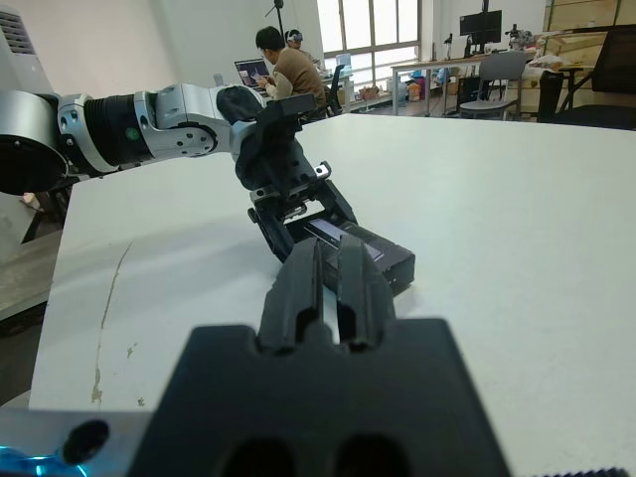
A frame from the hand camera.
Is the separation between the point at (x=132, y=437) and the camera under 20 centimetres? yes
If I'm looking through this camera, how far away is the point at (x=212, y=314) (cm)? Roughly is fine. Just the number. 22
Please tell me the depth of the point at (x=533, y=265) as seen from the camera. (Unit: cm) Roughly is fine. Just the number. 21
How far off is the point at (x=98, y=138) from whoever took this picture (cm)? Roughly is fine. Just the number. 25
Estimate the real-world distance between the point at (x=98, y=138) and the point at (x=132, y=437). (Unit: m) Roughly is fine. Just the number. 0.24
